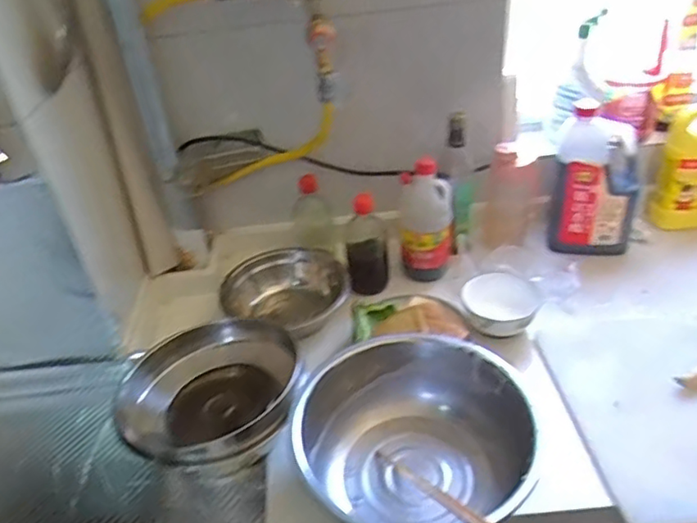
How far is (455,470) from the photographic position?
0.811 m

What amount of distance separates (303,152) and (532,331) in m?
0.527

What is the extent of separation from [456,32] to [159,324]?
778 mm

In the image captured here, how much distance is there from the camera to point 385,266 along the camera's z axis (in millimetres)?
1143

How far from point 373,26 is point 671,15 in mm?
539

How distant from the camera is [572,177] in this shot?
43.73 inches

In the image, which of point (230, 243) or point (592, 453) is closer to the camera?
point (592, 453)

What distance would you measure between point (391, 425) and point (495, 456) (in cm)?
14.6

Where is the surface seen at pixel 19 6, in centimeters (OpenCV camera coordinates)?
(-42.0, -32.4, 75.6)

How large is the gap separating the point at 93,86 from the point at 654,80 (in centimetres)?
101.2

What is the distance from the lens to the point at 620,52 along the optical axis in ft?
3.936

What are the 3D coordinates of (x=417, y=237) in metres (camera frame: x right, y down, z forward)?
(0.124, -0.043, 1.084)

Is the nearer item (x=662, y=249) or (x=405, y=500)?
(x=405, y=500)

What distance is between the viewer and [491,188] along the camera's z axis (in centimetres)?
118.0

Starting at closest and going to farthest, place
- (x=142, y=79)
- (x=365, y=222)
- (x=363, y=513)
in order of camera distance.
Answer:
(x=363, y=513), (x=142, y=79), (x=365, y=222)

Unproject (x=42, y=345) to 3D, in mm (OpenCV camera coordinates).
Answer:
(-499, 137, 958)

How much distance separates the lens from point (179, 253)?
3.768ft

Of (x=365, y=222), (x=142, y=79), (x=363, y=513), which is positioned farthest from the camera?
(x=365, y=222)

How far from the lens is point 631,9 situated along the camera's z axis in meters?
1.135

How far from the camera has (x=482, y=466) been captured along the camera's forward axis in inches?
31.86

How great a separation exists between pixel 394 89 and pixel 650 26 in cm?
48.4

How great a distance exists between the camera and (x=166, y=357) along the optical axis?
91.5 cm

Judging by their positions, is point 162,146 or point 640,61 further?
point 640,61
